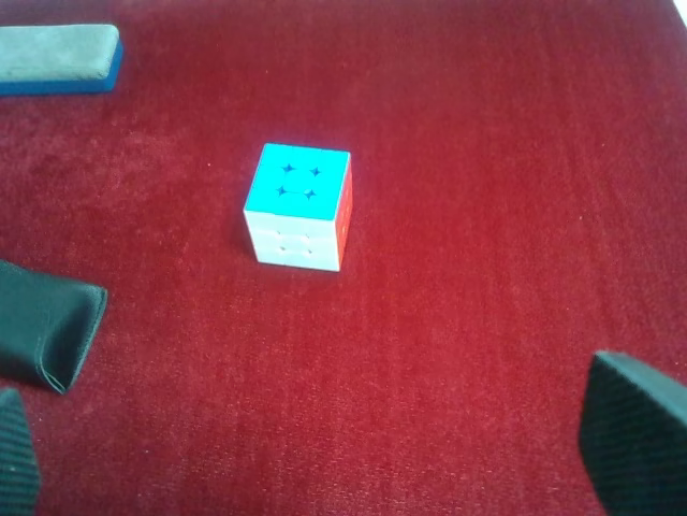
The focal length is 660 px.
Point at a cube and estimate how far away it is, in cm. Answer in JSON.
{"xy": [298, 203], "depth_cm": 38.6}
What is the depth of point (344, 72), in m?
0.530
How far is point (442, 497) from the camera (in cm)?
34.7
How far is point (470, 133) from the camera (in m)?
0.489
